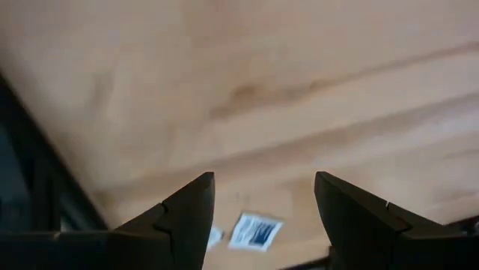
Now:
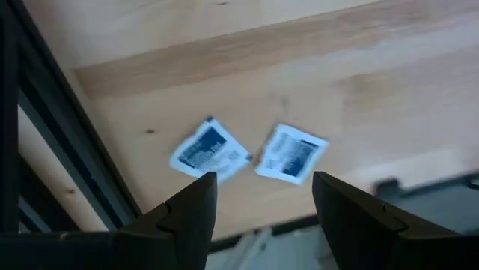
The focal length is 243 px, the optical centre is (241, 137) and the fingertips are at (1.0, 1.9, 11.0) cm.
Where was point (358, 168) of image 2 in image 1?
[310, 237]
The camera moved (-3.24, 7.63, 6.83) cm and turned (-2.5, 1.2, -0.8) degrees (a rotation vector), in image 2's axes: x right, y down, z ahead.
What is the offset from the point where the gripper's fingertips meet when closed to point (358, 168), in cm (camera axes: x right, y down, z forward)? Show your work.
Same point in image 1: (310, 237)
Lens distortion: small
Corrected for the turn = (310, 237) rotated by (2.5, -1.2, 0.8) degrees = (302, 225)
Shift in y = 225 - 168 = 57 px
Pixels from centre = 225 - 137 = 88 px
Depth = (focal length · move down - pixels from centre · move ahead) / shift = (243 · 7.63 - 88 · 6.83) / 57 = (1854.09 - 601.04) / 57 = 1253.05 / 57 = 22.0 cm
Right of the camera = (x - centre x) · depth / focal length = (358 - 241) · 22.0 / 243 = 10.6 cm
Down from the camera = (y - centre y) · depth / focal length = (168 - 137) · 22.0 / 243 = 2.8 cm
Offset = (right, down, depth) - fingertips = (10.6, 2.8, 22.0) - (1.0, 1.9, 11.0) = (9.6, 0.9, 11.0) cm
If I closed now, would that point be between the fingertips? no
